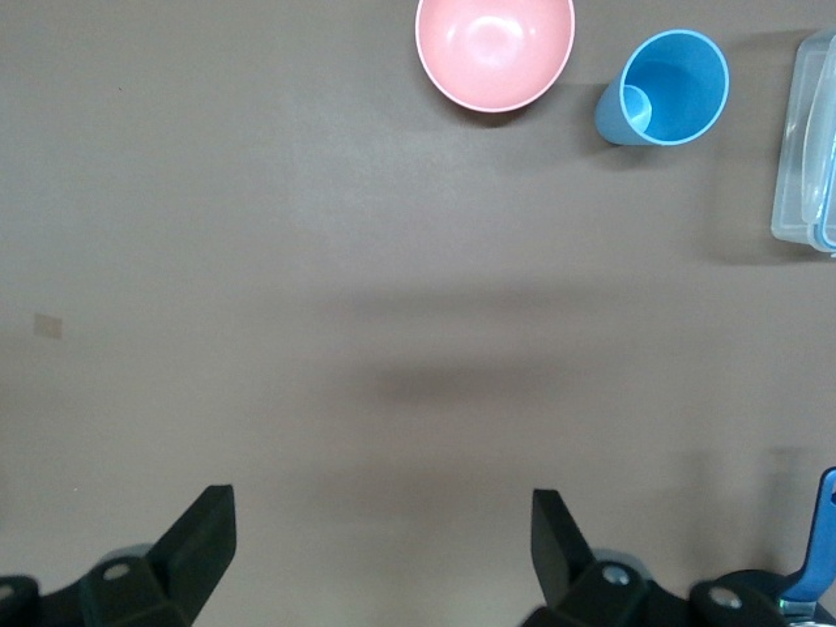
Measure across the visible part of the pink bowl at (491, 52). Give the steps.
Real span: about 12.8 cm
Opposite edges: (419, 56), (568, 56)
Span in pixels = 568 - 419 = 149 px
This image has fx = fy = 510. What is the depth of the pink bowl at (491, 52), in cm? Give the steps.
Depth = focal length * real span / span in pixels = 510 * 12.8 / 149 = 43.8 cm
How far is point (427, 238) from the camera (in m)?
0.514
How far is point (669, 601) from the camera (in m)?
0.103
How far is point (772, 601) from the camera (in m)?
0.519
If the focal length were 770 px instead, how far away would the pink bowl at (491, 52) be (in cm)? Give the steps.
Depth = focal length * real span / span in pixels = 770 * 12.8 / 149 = 66.1 cm
